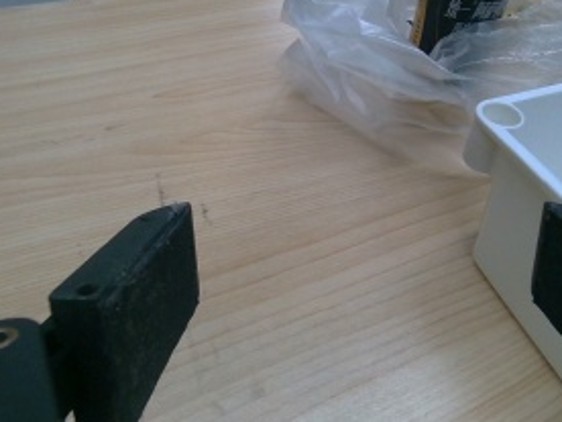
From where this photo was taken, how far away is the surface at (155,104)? approx. 12.2 in
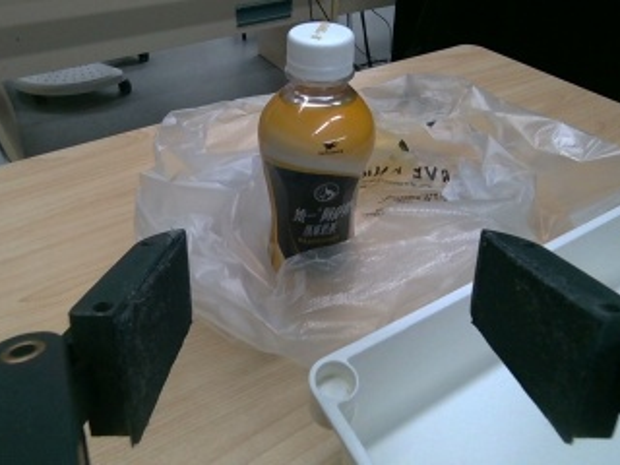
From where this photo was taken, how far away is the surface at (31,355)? approx. 2.4 in
